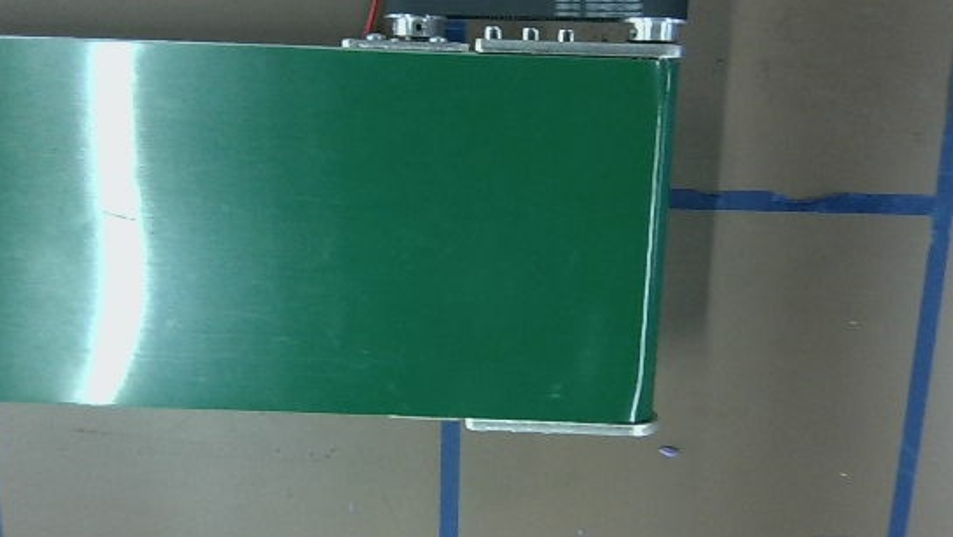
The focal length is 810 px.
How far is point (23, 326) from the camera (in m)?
0.34
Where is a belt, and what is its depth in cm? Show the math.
Location: (369, 230)
Edge pixels: (296, 410), (304, 48)
Apparent size = √((304 - 296)² + (410 - 48)²) = 362 px
Actual size ≈ 14.8 cm
Distance from the camera = focal length × actual size / apparent size = 810 × 14.8 / 362 = 33.1 cm
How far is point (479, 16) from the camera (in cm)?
33.2
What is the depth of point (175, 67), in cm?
31.8
